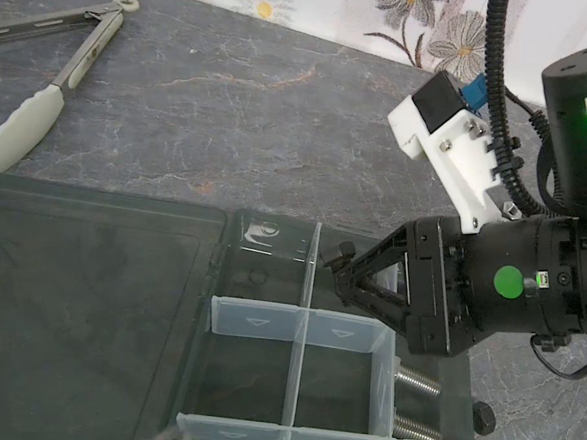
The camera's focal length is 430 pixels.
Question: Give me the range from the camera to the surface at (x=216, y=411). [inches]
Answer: Depth: 12.6 in.

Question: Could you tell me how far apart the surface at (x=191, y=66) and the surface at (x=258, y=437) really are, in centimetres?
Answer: Around 37.5 cm, point to point.

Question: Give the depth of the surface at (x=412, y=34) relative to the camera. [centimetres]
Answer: Around 59.7 cm.

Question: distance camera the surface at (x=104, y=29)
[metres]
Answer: It's 0.494 m away.

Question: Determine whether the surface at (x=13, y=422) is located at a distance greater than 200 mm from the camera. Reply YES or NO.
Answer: YES

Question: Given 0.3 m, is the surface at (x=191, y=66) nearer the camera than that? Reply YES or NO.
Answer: NO

